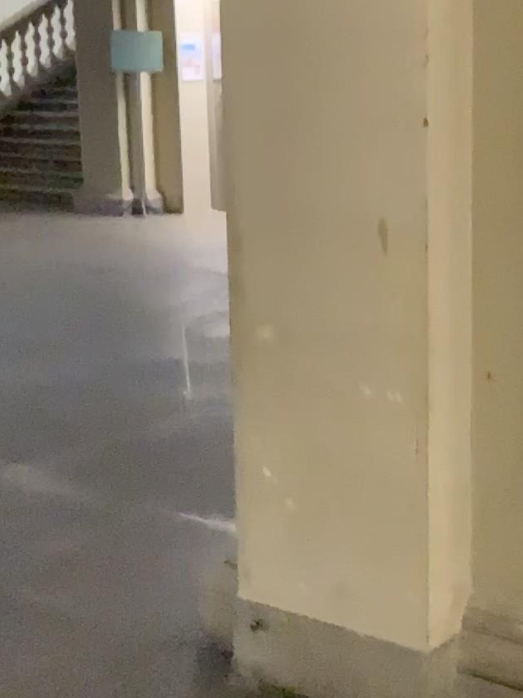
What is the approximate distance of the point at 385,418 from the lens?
2.91m

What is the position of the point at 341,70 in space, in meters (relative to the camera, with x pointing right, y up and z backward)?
(0.17, 0.60, -2.83)

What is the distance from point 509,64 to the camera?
281cm

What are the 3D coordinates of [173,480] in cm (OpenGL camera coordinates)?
(-31, -48, -490)

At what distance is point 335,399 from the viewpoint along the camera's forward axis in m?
3.00

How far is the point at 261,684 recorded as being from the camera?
3290mm

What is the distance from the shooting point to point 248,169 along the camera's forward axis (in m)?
3.04

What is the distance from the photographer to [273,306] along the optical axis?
3070 millimetres

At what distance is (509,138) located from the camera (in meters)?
2.85

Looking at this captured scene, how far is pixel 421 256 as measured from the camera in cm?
279

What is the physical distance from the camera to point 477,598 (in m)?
3.07

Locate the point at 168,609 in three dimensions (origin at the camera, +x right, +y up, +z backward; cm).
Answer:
(-26, -73, -378)
